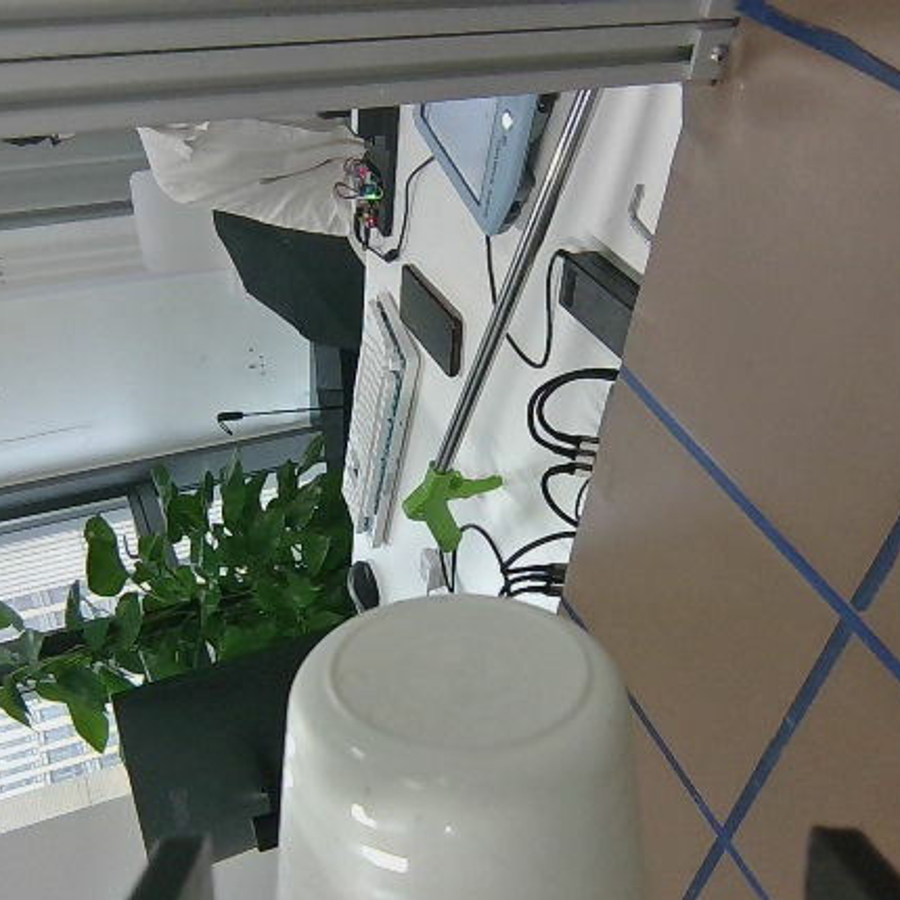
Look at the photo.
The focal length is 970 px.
(1) how much to nudge the hand left or right for the white cup
A rough figure will do.
Solution: About 7mm to the left, I think.
(2) How far away from the viewer does the white cup sit? A rough figure will do.
Solution: 139mm or so.
